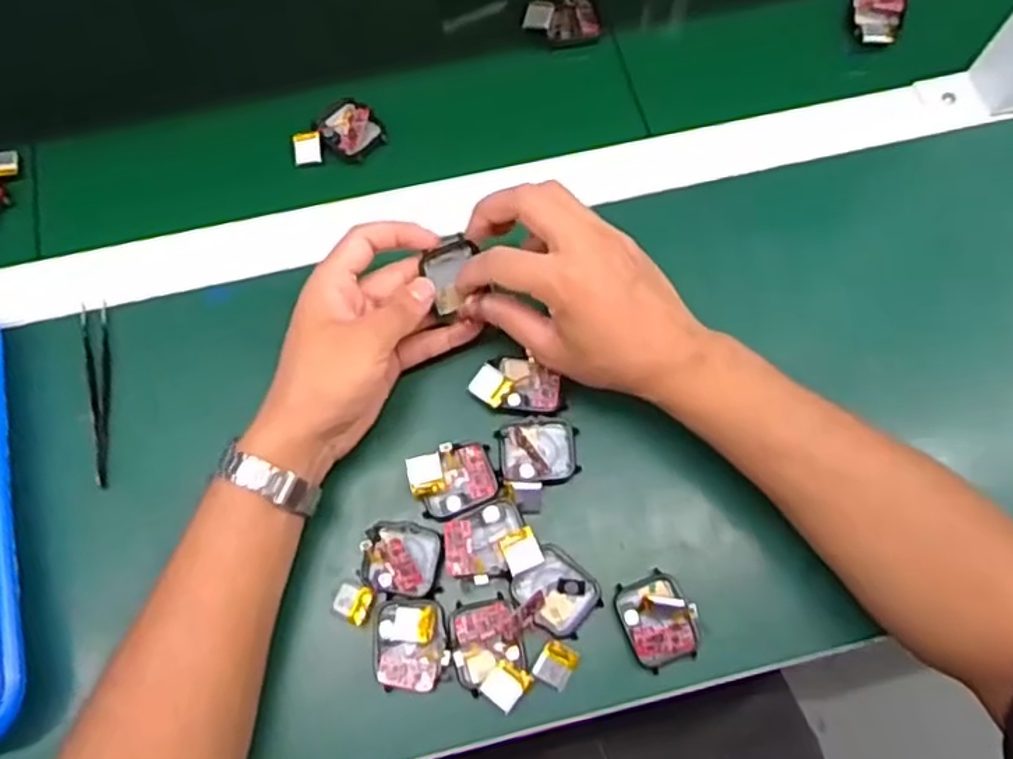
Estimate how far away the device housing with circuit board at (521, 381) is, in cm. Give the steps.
Edge pixels: (468, 385), (561, 394)
Actual span ≈ 5.6 cm
Span in pixels = √((561 − 468)² + (394 − 385)²) = 93 px
Focal length ≈ 790 px
Depth = focal length × actual span / span in pixels = 790 × 5.6 / 93 = 47.6 cm
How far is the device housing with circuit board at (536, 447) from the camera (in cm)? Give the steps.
Edge pixels: (498, 450), (576, 450)
Actual span ≈ 4.6 cm
Span in pixels = 576 − 498 = 78 px
Depth = focal length × actual span / span in pixels = 790 × 4.6 / 78 = 46.6 cm
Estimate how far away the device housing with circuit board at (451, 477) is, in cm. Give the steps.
Edge pixels: (411, 494), (491, 460)
Actual span ≈ 5.0 cm
Span in pixels = √((491 − 411)² + (494 − 460)²) = 87 px
Depth = focal length × actual span / span in pixels = 790 × 5.0 / 87 = 45.4 cm
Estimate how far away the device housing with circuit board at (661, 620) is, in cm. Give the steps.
Edge pixels: (654, 567), (694, 657)
Actual span ≈ 5.3 cm
Span in pixels = √((694 − 654)² + (657 − 567)²) = 98 px
Depth = focal length × actual span / span in pixels = 790 × 5.3 / 98 = 42.7 cm
